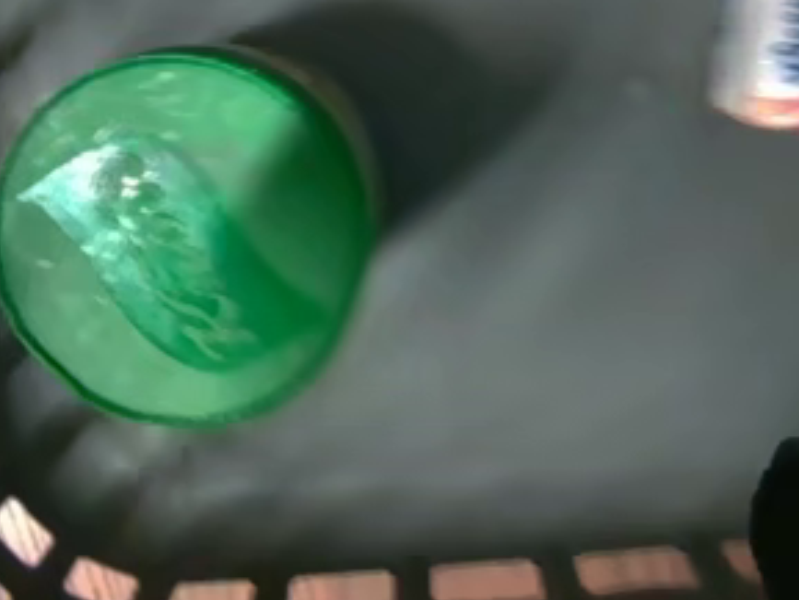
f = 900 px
### Would you mind estimating how wide the green round lid @ (183, 214) is?
6.4cm

### What's the range from the camera to the green round lid @ (183, 214)?
15.0cm

